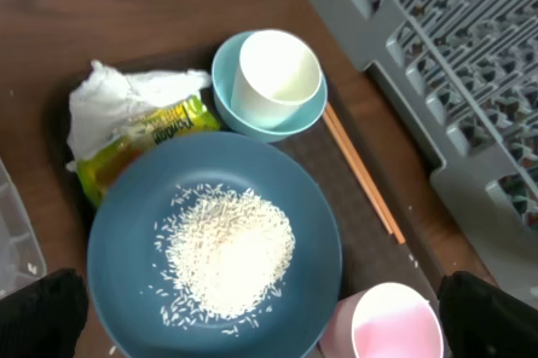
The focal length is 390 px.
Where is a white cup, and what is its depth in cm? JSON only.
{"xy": [277, 84], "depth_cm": 36.0}
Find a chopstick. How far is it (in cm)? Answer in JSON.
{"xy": [385, 219], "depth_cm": 41.7}
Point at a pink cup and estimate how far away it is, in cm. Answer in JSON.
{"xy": [382, 335], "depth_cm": 33.4}
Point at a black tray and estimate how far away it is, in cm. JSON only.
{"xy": [379, 261], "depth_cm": 39.8}
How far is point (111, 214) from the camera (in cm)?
30.2
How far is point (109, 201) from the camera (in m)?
0.299
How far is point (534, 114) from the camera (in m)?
0.542
